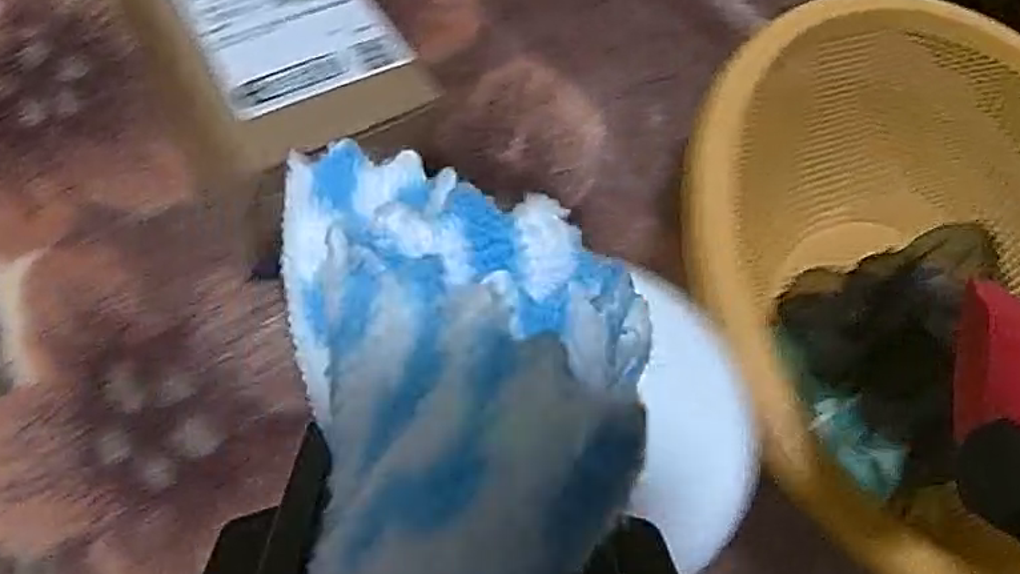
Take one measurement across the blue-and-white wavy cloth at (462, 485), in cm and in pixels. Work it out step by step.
Physical size ≈ 3.4 cm
Edge pixels: (330, 478), (628, 495)
Size in the image = √((628 − 330)² + (495 − 478)²) = 298 px
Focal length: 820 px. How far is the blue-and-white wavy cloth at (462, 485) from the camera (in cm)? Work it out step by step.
Depth = focal length × physical size ÷ size in the image = 820 × 3.4 ÷ 298 = 9.4 cm
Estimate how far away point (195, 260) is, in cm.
35.0
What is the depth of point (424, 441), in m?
0.088
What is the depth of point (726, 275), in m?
0.253
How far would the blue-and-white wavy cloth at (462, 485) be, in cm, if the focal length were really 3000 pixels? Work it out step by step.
Depth = focal length × physical size ÷ size in the image = 3000 × 3.4 ÷ 298 = 34.2 cm
